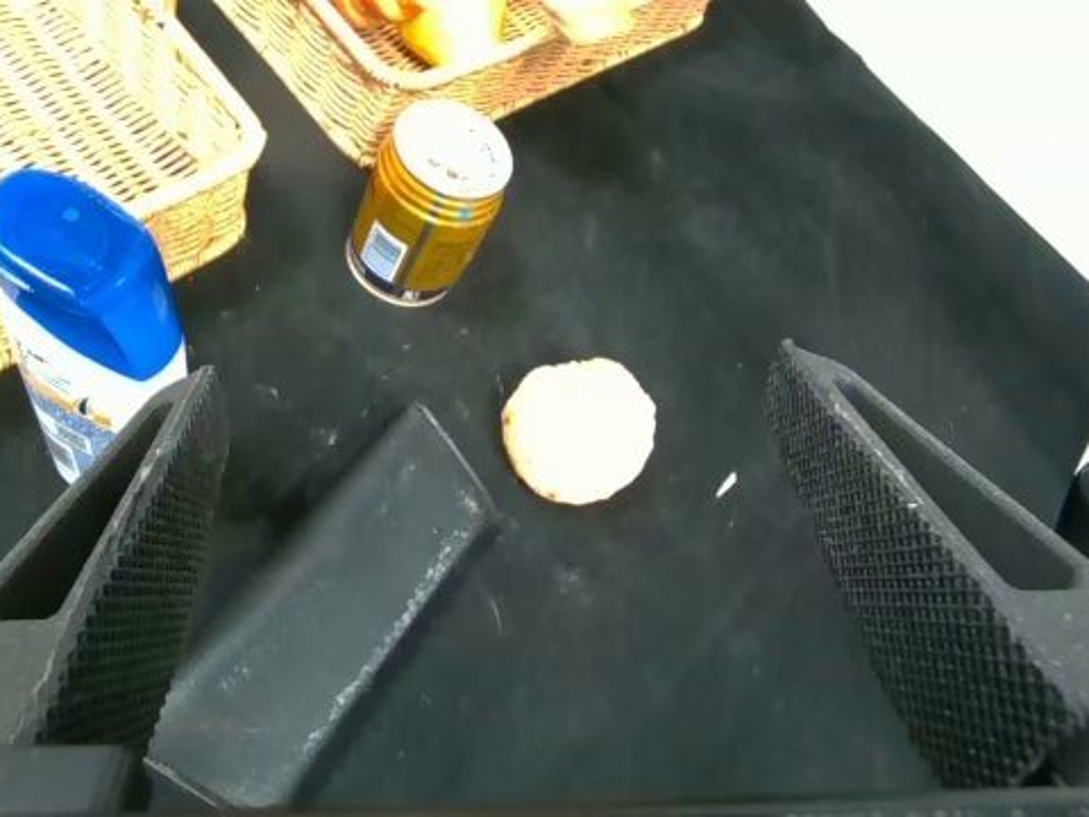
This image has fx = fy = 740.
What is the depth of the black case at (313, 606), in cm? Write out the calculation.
Real span: about 6.1 cm
Edge pixels: (265, 571), (386, 659)
Apparent span = sqrt((386 - 265)^2 + (659 - 571)^2) = 150 px
Depth = focal length * real span / apparent span = 740 * 6.1 / 150 = 30.1 cm
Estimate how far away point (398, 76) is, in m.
0.381
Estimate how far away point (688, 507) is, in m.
0.412
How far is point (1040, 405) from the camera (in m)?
0.556
